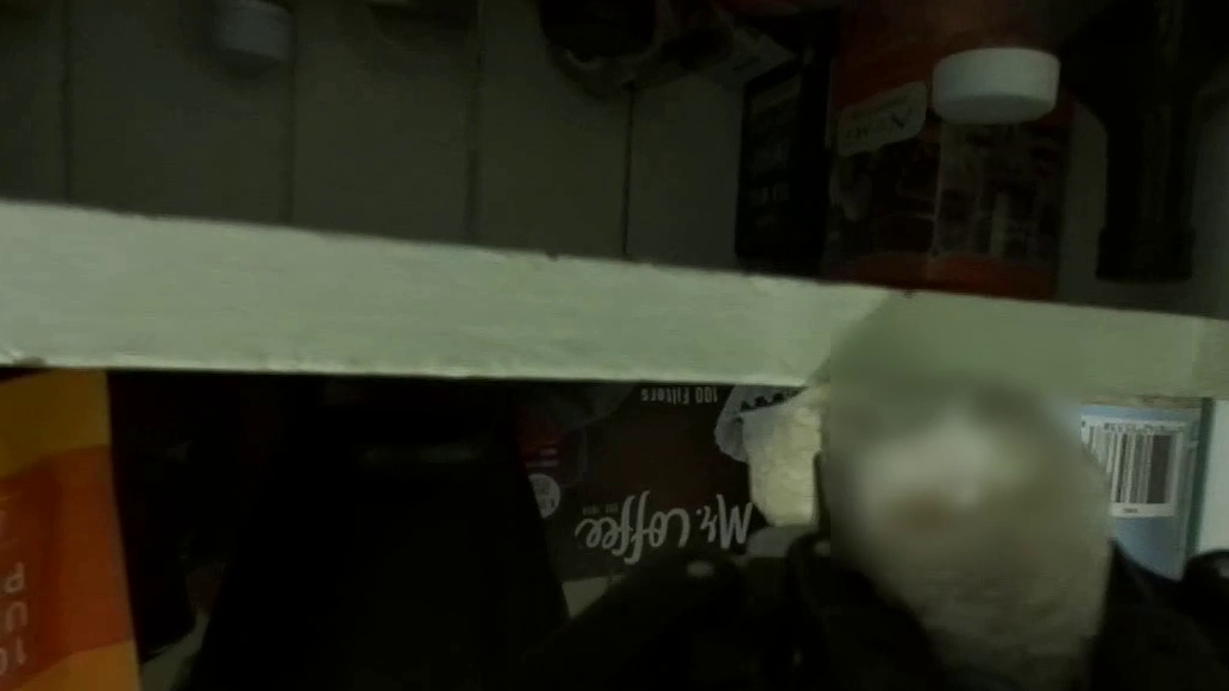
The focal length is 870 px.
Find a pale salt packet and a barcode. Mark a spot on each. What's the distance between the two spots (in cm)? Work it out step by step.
Pale salt packet: at (986, 545), depth ≈ 11.8 cm
Barcode: at (1145, 473), depth ≈ 29.0 cm
Difference across the image ≈ 10.1 cm
Depth difference = 29.0 − 11.8 = 17.2 cm
Total distance = √(difference across the image² + depth difference²) = √(10.1² + 17.2²) = 19.9 cm
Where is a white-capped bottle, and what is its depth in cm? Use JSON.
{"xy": [997, 87], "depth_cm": 27.4}
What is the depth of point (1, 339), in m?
0.115
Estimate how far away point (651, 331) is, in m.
0.158
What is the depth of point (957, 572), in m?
0.118
